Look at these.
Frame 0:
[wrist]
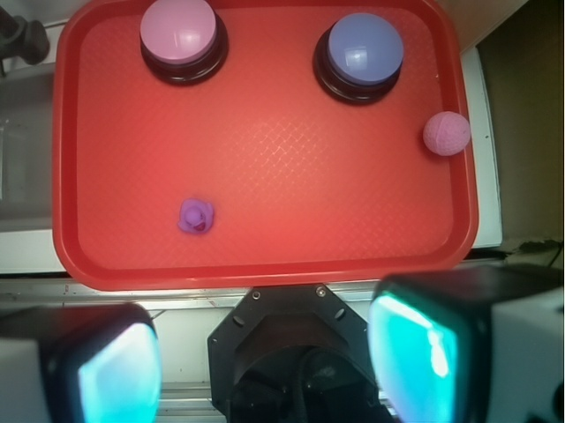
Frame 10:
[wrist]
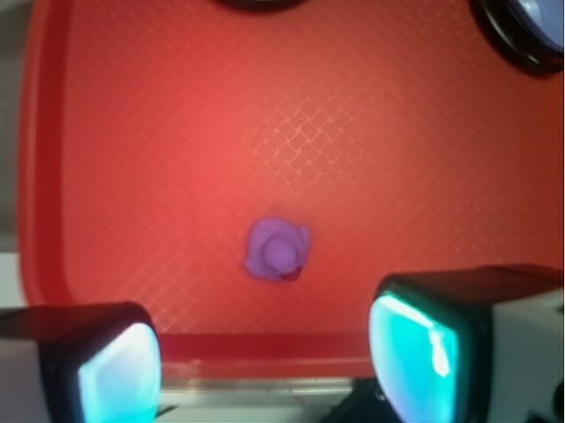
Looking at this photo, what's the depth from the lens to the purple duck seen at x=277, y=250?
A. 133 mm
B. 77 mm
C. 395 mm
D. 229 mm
A
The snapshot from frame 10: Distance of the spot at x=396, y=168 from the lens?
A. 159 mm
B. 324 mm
A
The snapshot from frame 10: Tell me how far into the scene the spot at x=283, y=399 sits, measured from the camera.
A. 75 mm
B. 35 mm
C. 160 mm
C
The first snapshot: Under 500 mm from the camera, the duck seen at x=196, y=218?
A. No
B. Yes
B
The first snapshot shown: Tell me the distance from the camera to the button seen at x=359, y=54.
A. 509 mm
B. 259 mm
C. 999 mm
B
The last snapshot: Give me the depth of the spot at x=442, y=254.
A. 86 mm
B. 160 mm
B
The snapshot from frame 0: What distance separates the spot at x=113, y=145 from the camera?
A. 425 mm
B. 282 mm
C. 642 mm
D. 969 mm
B
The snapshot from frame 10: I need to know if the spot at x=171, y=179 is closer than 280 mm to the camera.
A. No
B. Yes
B
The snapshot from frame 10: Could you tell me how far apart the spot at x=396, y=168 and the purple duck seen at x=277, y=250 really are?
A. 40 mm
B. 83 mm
B
